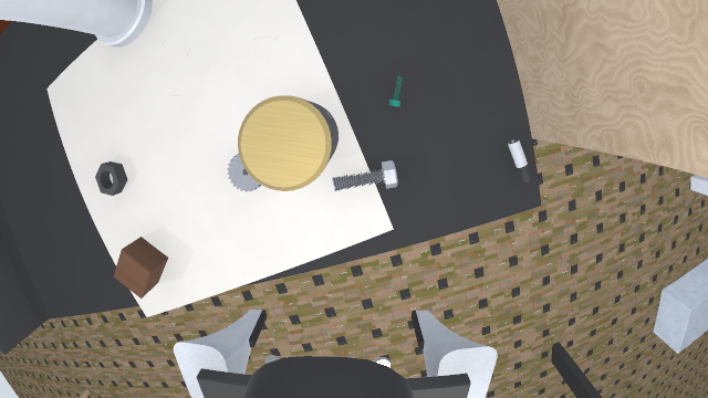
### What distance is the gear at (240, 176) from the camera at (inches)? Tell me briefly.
13.6 inches from the camera.

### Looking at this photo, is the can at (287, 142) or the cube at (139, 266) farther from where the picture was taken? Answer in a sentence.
That's the cube.

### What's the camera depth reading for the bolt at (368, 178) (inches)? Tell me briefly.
Roughly 13.5 inches from the viewpoint.

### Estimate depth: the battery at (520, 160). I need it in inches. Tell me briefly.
Looks like 13.4 inches.

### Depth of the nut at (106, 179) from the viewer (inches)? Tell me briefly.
Somewhere near 13.9 inches.

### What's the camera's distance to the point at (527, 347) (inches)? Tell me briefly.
Depth: 59.6 inches.

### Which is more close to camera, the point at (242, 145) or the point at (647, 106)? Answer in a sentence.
I'd say the point at (242, 145).

